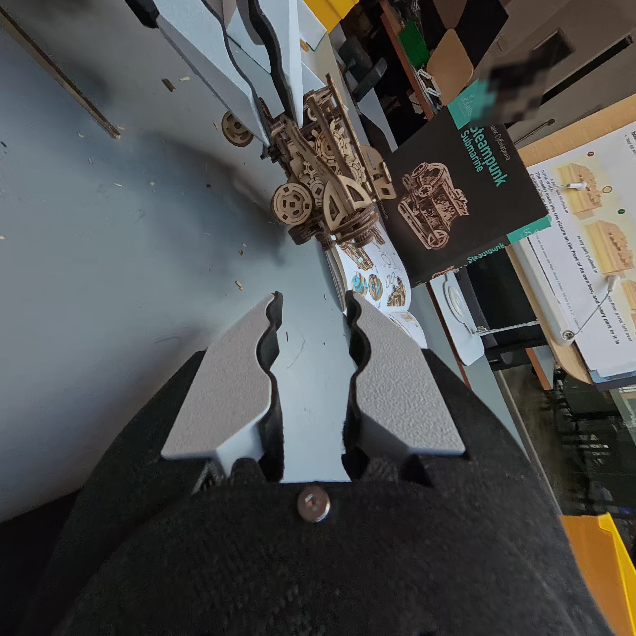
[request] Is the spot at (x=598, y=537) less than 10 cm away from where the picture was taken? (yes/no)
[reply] no
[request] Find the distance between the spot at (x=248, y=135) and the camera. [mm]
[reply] 176 mm
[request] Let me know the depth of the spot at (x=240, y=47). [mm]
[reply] 293 mm
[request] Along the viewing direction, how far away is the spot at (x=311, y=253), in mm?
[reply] 260 mm
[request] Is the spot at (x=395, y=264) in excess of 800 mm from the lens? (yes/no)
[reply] no
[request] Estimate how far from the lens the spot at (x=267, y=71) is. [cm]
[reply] 31.7 cm
